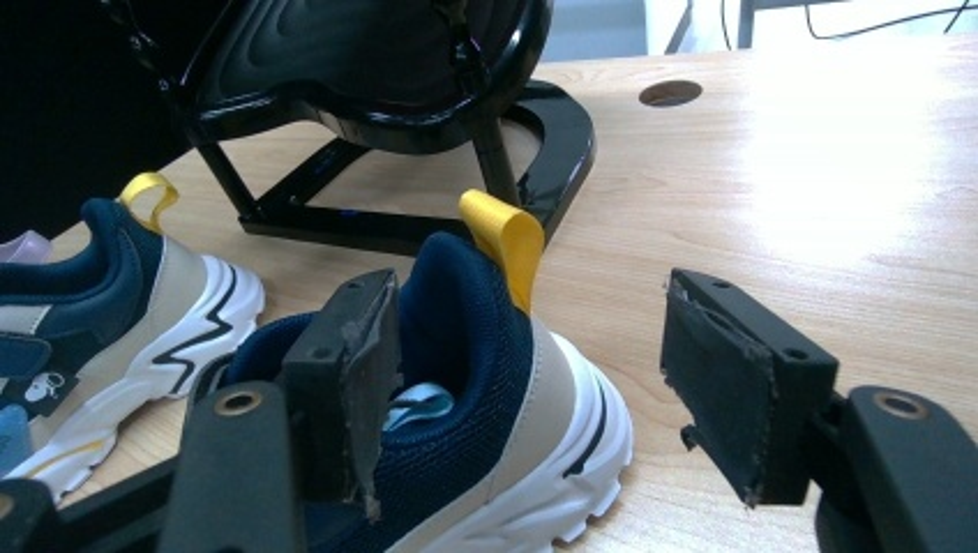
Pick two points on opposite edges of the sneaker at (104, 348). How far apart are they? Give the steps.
True size ≈ 9.6 cm
Opposite edges: (32, 265), (149, 399)
Size in pixels = √((149 − 32)² + (399 − 265)²) = 178 px
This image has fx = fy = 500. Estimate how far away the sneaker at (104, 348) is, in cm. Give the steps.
Distance from the camera = focal length × true size / size in pixels = 500 × 9.6 / 178 = 27.0 cm
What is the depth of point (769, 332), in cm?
7.7
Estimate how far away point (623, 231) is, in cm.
29.8
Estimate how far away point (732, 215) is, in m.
0.284
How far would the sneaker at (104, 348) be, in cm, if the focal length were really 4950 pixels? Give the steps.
Distance from the camera = focal length × true size / size in pixels = 4950 × 9.6 / 178 = 267.0 cm
